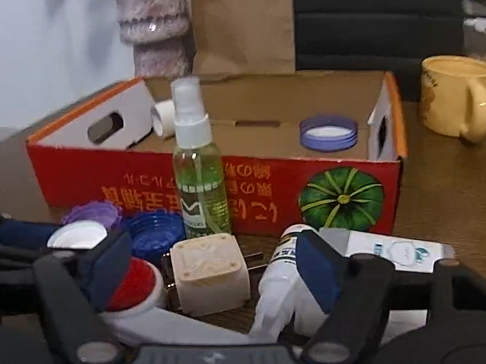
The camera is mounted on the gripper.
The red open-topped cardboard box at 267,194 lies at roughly 11 in from the camera.
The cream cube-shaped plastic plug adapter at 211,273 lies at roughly 9 in from the camera.
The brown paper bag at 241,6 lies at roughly 25 in from the camera.
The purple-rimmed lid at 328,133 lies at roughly 17 in from the camera.
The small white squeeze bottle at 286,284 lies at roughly 8 in from the camera.
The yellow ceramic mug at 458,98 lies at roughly 15 in from the camera.
